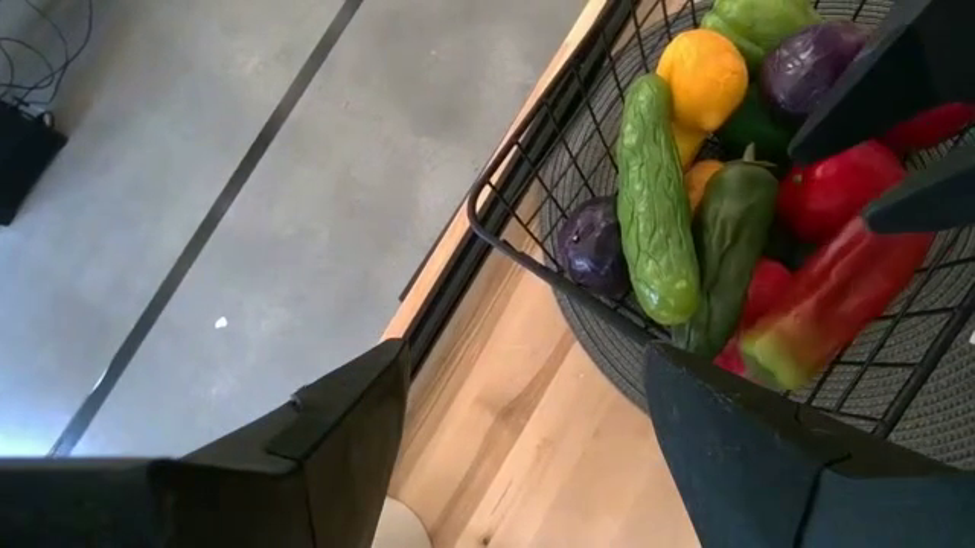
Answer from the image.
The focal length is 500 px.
> Does the cucumber @ (651, 203) lie closer than 0.35 m to the tips of the claw?
Yep
